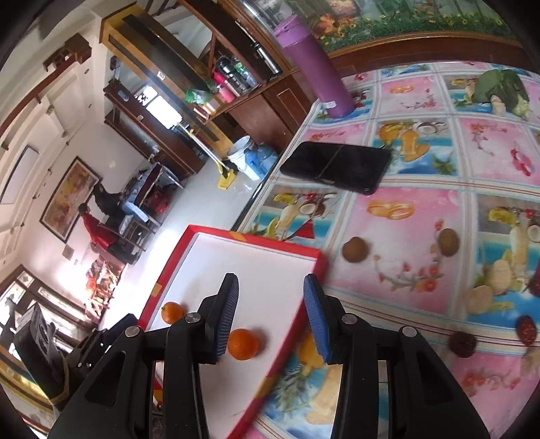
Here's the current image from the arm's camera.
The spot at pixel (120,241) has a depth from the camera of 308.8 cm.
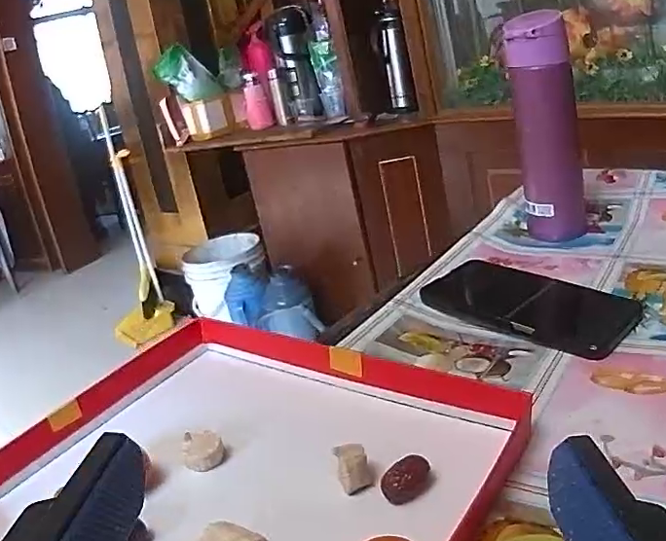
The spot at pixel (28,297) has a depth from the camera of 331.8 cm.
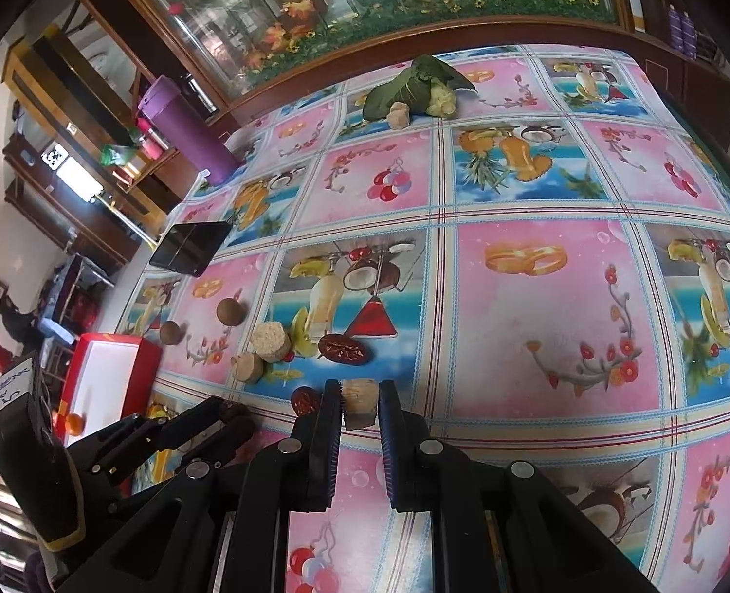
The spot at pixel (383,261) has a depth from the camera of 20.8 cm.
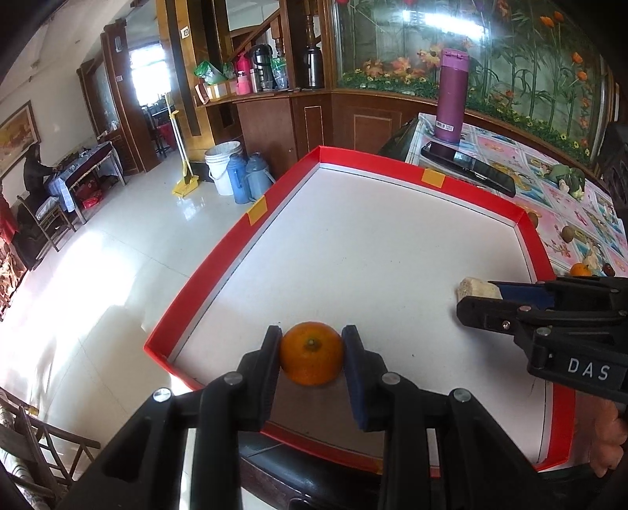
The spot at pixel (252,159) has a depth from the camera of 140.8 cm.
